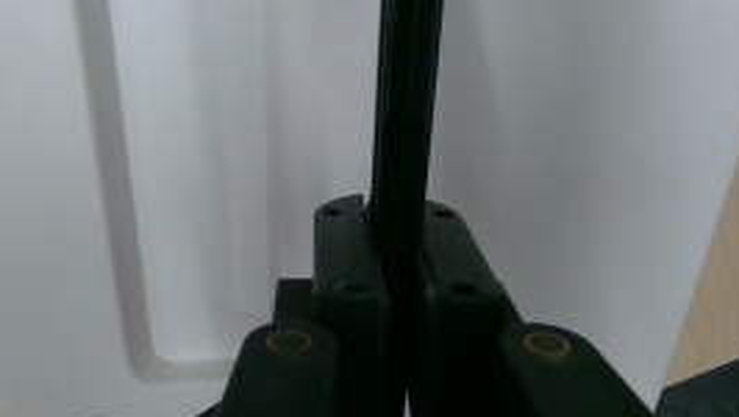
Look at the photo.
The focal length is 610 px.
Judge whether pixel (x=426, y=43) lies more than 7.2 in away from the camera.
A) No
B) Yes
A) No
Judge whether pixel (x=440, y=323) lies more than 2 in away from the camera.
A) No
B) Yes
B) Yes
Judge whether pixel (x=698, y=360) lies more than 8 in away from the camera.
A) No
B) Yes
B) Yes
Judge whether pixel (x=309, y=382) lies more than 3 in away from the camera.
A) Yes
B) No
B) No
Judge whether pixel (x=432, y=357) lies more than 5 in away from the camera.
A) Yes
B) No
B) No
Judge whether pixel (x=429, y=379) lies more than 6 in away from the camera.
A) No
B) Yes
A) No
